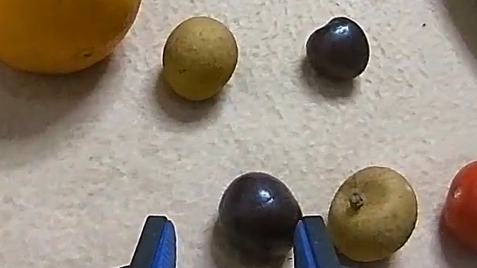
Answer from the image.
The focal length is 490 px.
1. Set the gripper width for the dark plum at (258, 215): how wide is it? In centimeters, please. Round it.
2
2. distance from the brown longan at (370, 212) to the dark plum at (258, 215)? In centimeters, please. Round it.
3
